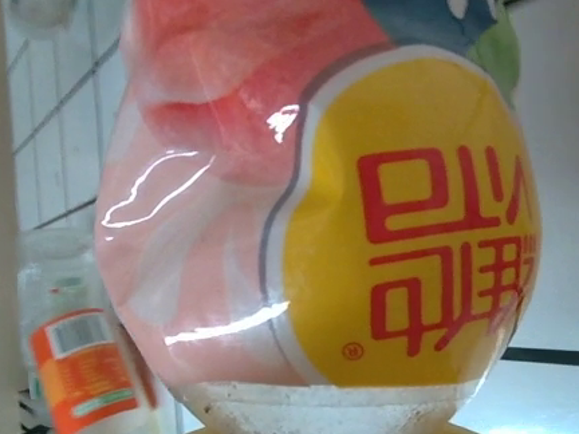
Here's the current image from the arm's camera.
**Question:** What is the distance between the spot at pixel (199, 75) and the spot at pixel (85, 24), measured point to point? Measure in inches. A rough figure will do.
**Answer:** 17

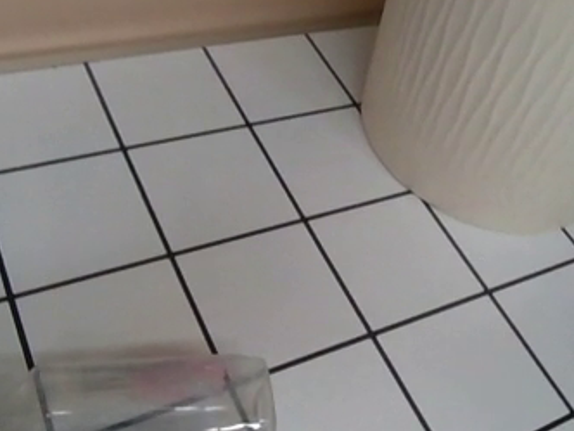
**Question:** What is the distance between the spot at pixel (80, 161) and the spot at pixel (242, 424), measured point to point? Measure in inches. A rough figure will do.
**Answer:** 10

